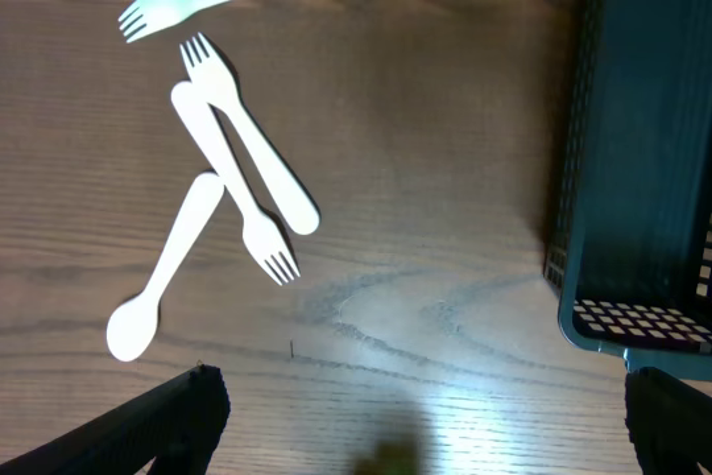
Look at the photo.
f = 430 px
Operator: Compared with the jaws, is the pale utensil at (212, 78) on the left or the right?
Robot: Left for the pale utensil at (212, 78).
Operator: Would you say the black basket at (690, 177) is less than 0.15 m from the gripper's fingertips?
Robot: no
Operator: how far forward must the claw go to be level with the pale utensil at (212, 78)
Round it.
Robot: 10 in more.
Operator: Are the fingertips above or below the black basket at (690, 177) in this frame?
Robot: In the frame, the fingertips are below the black basket at (690, 177).
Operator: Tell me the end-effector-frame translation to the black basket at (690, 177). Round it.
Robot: The gripper should go 8 in to the right, 1 in down and 9 in forward.
